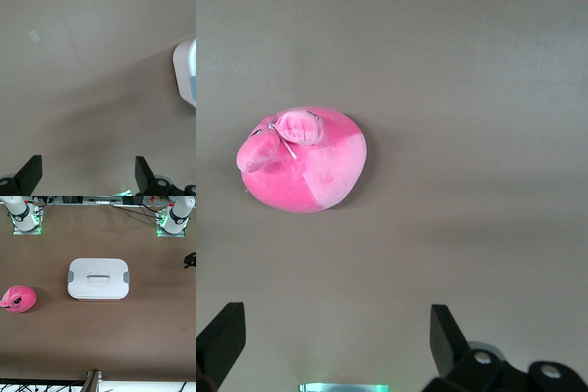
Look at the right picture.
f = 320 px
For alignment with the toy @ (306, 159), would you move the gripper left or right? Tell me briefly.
In this image, the toy @ (306, 159) sits on the gripper's left.

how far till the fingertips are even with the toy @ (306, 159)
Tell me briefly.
The toy @ (306, 159) lies ahead of the gripper tips, along the gripper axis, by 249 millimetres.

